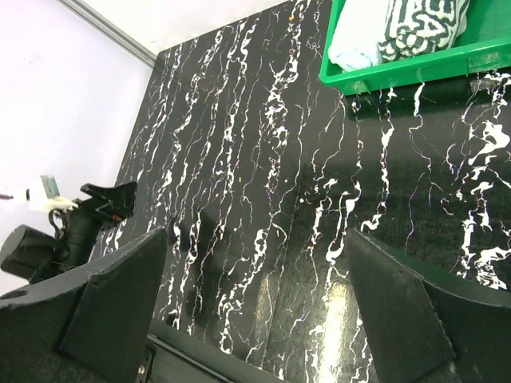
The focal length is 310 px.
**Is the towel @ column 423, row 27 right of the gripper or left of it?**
right

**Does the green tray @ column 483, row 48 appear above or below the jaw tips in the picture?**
above

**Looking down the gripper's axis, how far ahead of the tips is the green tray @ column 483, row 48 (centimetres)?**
26.5 centimetres

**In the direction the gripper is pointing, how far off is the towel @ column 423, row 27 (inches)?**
12.2 inches

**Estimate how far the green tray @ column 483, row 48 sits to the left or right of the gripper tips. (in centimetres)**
right: 25.3 centimetres

